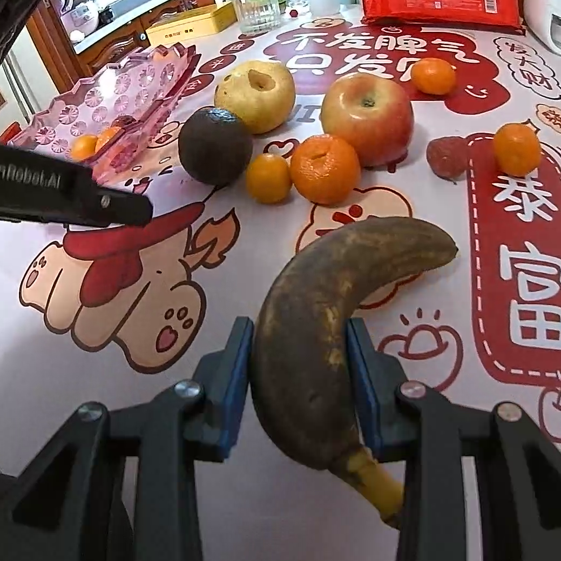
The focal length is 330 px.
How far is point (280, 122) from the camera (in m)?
0.26
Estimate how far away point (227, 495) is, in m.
0.12
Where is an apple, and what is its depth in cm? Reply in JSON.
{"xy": [365, 108], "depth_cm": 20.4}
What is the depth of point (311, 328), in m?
0.10
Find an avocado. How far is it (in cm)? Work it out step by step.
Location: (215, 142)
Opposite edges: (198, 180), (231, 112)
Apparent size = √((231 - 198)² + (180 - 112)²) = 76 px
Physical size ≈ 5.4 cm
Distance = focal length · physical size / apparent size = 330 · 5.4 / 76 = 23.4 cm
